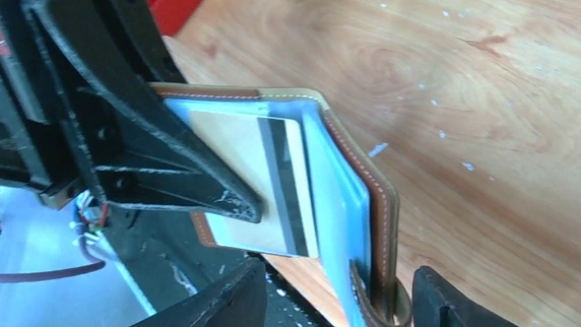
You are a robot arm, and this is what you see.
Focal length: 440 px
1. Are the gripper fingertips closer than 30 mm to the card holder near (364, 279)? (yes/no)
yes
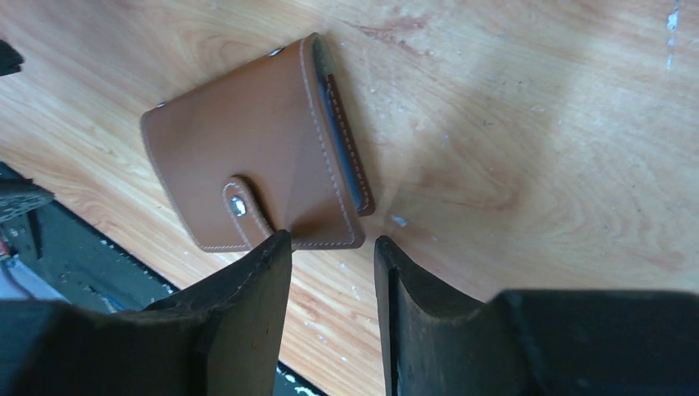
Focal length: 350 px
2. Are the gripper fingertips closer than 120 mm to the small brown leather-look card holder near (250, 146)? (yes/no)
yes
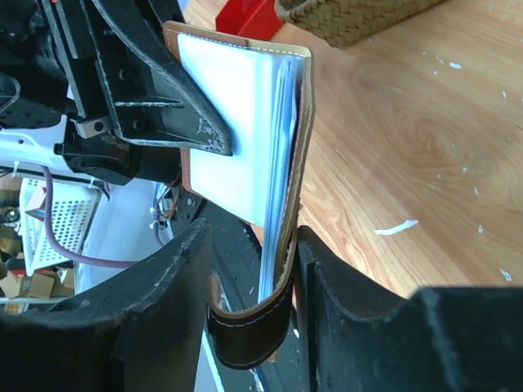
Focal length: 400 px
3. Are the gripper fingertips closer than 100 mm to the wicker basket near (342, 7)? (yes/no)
no
